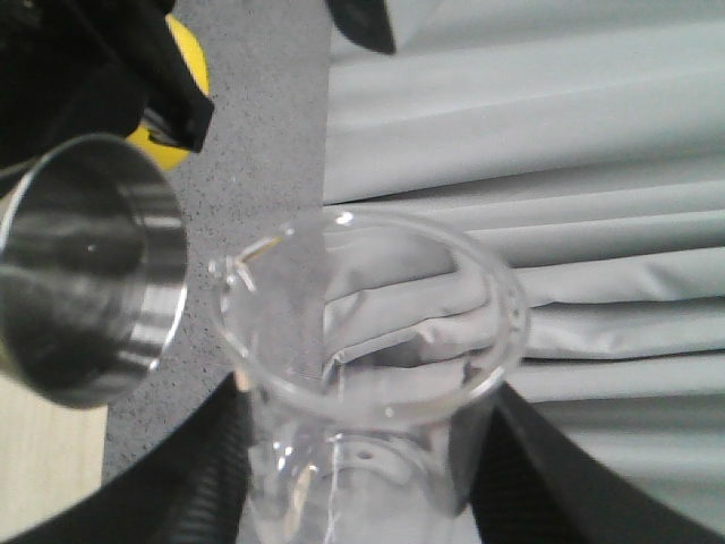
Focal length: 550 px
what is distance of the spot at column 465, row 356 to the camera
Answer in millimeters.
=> 144 mm.
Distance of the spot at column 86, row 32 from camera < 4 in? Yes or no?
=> No.
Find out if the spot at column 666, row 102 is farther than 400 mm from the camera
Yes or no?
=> Yes.
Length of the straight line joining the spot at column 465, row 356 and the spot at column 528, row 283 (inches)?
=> 17 in.
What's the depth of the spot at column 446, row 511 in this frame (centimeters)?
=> 11 cm.
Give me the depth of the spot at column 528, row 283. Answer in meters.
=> 0.55 m.
